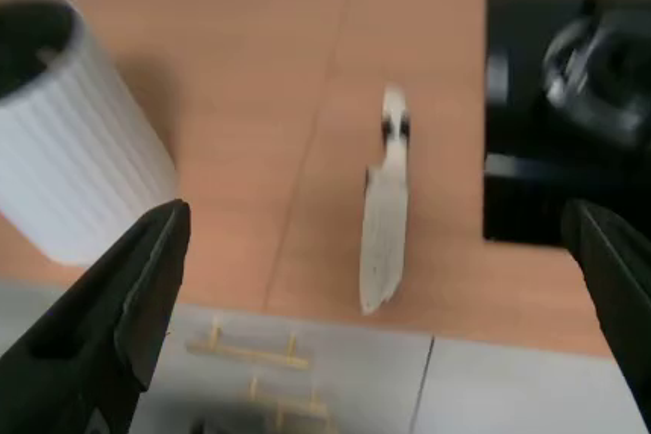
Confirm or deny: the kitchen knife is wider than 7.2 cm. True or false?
False.

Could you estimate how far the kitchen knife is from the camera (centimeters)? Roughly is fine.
About 44 cm.

